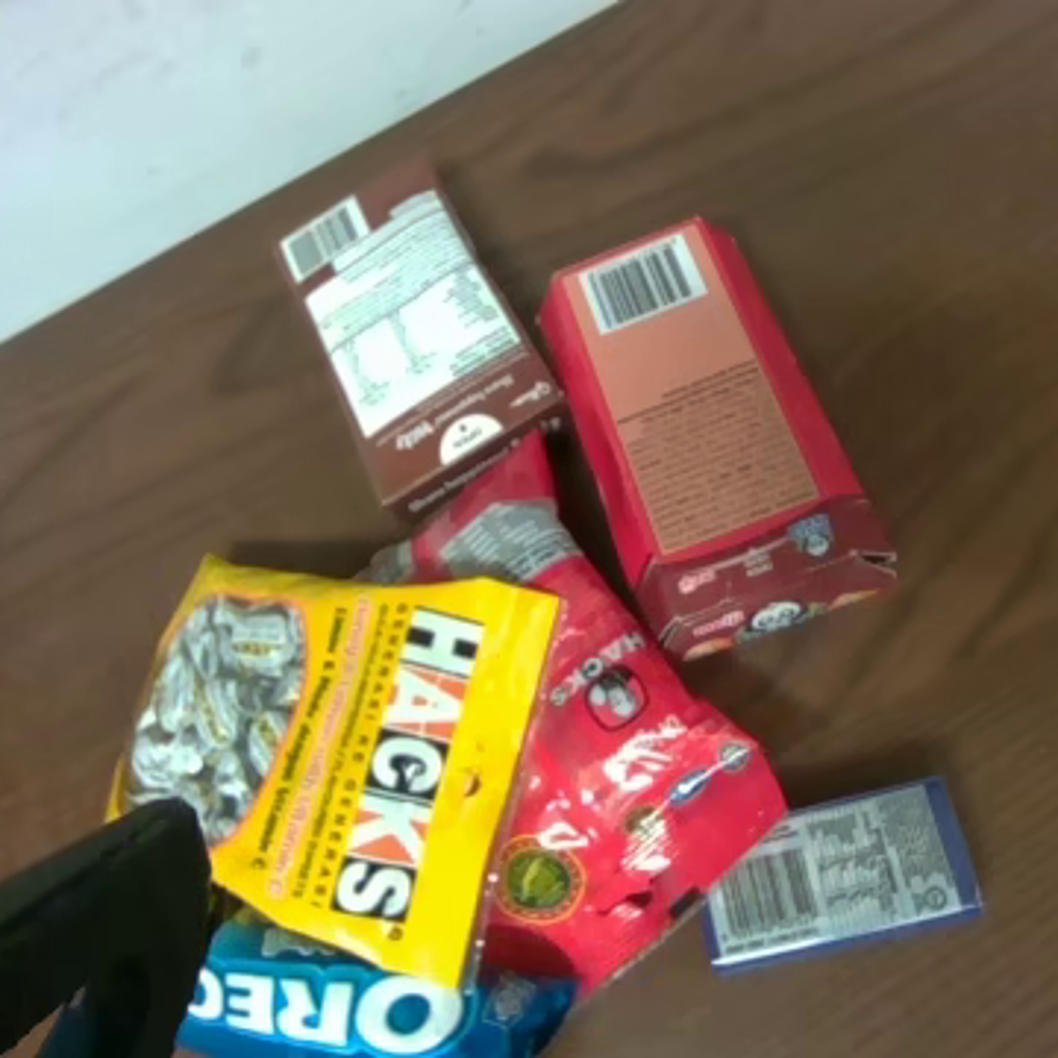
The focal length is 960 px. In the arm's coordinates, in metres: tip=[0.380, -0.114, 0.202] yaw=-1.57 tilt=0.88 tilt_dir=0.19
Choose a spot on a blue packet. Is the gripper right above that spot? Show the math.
Blue packet: pixel (295, 1000)
Spot straight below the gripper: (808, 934)
Offset right in the image ≈ -0.143 m
Offset up in the image ≈ -0.018 m
Image right, in the arm's axes = (cos(yaw), sin(yaw)) = (cos(-1.57), sin(-1.57)) = (0.001, -1.000)
Image up, in the arm's axes = (-sin(yaw), cos(yaw)) = (1.000, 0.001)
Move = offset right × image right + offset up × image up = -0.143 × (0.001, -1.000) + (-0.018) × (1.000, 0.001) = (-0.018, 0.143) m
Target = tip + move = (0.380, -0.114) + (-0.018, 0.143) = (0.362, 0.029) m
Length of the move = √((-0.018)² + 0.143²) = 0.144 m
Lined up (within 0.02 m)? 0.144 ≥ 0.02, so no
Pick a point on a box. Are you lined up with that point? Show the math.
Box: pixel (445, 383)
Spot straight below the gripper: (808, 934)
Offset right in the image ≈ -0.123 m
Offset up in the image ≈ 0.189 m
Image right, in the arm's axes = (cos(yaw), sin(yaw)) = (cos(-1.57), sin(-1.57)) = (0.001, -1.000)
Image up, in the arm's axes = (-sin(yaw), cos(yaw)) = (1.000, 0.001)
Move = offset right × image right + offset up × image up = -0.123 × (0.001, -1.000) + 0.189 × (1.000, 0.001) = (0.189, 0.123) m
Target = tip + move = (0.380, -0.114) + (0.189, 0.123) = (0.569, 0.009) m
Length of the move = √(0.189² + 0.123²) = 0.225 m
Lined up (within 0.02 m)? 0.225 ≥ 0.02, so no
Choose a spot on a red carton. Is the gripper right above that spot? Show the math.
Red carton: pixel (745, 527)
Spot straight below the gripper: (808, 934)
Offset right in the image ≈ -0.011 m
Offset up in the image ≈ 0.115 m
Image right, in the arm's axes = (cos(yaw), sin(yaw)) = (cos(-1.57), sin(-1.57)) = (0.001, -1.000)
Image up, in the arm's axes = (-sin(yaw), cos(yaw)) = (1.000, 0.001)
Move = offset right × image right + offset up × image up = -0.011 × (0.001, -1.000) + 0.115 × (1.000, 0.001) = (0.115, 0.011) m
Target = tip + move = (0.380, -0.114) + (0.115, 0.011) = (0.495, -0.103) m
Length of the move = √(0.115² + 0.011²) = 0.116 m
Lined up (within 0.02 m)? 0.116 ≥ 0.02, so no
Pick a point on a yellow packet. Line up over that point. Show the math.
Yellow packet: pixel (342, 692)
Spot straight below the gripper: (808, 934)
Offset right in the image ≈ -0.134 m
Offset up in the image ≈ 0.067 m
Image right, in the arm's axes = (cos(yaw), sin(yaw)) = (cos(-1.57), sin(-1.57)) = (0.001, -1.000)
Image up, in the arm's axes = (-sin(yaw), cos(yaw)) = (1.000, 0.001)
Move = offset right × image right + offset up × image up = -0.134 × (0.001, -1.000) + 0.067 × (1.000, 0.001) = (0.067, 0.134) m
Target = tip + move = (0.380, -0.114) + (0.067, 0.134) = (0.447, 0.020) m
Length of the move = √(0.067² + 0.134²) = 0.150 m
Lined up to begin with (within 0.02 m)? 0.150 ≥ 0.02, so no
